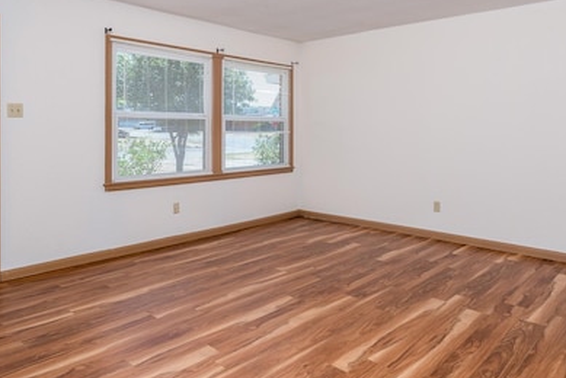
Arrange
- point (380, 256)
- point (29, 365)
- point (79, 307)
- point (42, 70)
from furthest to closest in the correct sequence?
1. point (380, 256)
2. point (42, 70)
3. point (79, 307)
4. point (29, 365)

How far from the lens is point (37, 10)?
3.49 metres

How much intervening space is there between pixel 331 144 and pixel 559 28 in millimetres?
2818

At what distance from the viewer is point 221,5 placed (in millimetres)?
4120

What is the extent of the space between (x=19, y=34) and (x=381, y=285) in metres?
3.56

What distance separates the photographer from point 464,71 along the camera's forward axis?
4.67m

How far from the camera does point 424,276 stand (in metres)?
3.79

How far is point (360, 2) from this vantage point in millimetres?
4068

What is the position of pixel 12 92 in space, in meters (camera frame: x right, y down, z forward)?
(-2.19, -0.79, 3.42)

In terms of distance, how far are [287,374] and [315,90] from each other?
4375 millimetres

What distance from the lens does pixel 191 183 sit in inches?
190

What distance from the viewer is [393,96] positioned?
5244 millimetres

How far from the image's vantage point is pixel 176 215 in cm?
472

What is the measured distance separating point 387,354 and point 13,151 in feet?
10.4

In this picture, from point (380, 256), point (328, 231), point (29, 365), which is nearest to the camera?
point (29, 365)

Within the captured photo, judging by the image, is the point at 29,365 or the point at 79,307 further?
the point at 79,307

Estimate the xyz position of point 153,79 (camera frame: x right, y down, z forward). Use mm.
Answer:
(-1348, -1147, 4424)

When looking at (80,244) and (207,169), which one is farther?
(207,169)

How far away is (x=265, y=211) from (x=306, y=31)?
7.76ft

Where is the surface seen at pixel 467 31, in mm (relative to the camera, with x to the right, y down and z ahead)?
(1957, -1685, 4592)

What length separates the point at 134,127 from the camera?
4.32m

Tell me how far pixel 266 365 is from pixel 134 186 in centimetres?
256
